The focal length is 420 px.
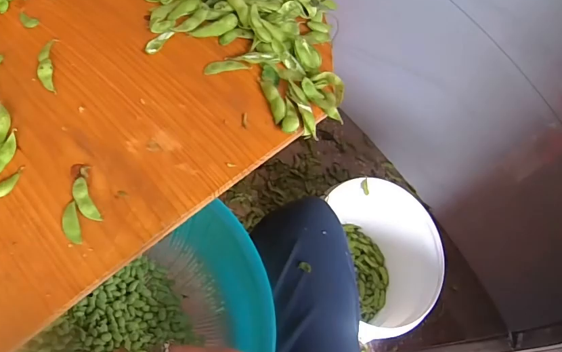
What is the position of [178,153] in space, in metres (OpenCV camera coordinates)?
(-0.082, -0.019, 0.331)

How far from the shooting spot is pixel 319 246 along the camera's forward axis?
1.686ft

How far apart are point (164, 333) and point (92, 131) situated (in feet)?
1.022

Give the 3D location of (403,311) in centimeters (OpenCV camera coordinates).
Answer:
(29.6, 29.0, 90.3)

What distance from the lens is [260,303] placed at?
0.422 m

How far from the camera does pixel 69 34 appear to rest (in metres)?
0.365

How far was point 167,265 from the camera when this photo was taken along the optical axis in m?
0.563

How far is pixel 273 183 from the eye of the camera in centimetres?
127.0

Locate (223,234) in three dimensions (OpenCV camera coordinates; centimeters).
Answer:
(-6.7, 6.8, 47.6)

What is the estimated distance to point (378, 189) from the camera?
0.888 metres

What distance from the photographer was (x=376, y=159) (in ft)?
4.784

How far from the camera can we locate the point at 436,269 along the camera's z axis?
2.836 feet

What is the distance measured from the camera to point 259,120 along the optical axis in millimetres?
365
